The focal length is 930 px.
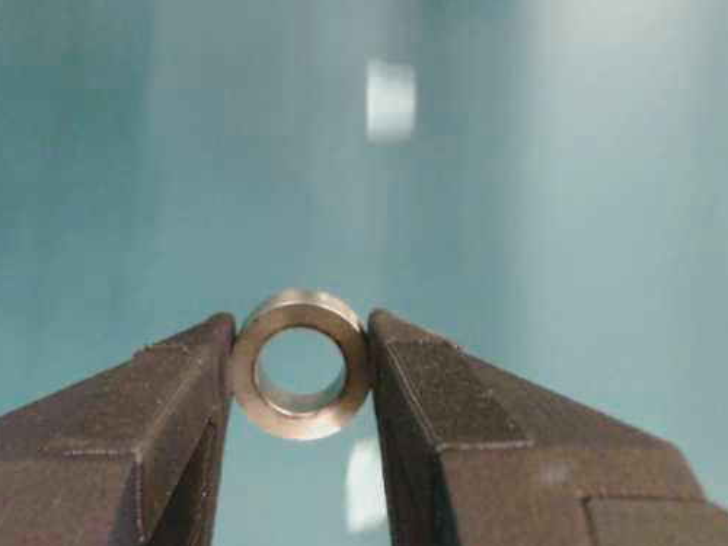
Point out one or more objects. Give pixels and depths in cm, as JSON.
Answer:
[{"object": "washer", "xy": [299, 415], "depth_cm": 16.2}]

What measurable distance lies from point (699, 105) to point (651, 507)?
18.5cm

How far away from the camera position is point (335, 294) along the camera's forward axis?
0.23 m

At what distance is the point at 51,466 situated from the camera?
0.08 metres

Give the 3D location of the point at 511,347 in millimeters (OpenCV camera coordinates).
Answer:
(36, 18, 229)

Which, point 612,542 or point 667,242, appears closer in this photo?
point 612,542

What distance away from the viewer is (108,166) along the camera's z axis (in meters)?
0.23

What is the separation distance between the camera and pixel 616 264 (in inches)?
9.22

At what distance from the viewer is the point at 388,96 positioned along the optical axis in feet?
0.76

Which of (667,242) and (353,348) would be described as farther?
(667,242)

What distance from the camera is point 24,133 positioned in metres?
0.22

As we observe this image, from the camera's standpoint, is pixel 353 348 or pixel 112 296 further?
pixel 112 296

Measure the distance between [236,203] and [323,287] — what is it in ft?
0.10

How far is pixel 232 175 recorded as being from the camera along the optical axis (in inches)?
8.94

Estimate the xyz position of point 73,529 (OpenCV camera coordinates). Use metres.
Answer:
(-0.023, 0.021, 0.073)

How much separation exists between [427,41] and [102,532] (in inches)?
7.23

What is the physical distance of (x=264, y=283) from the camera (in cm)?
22.5
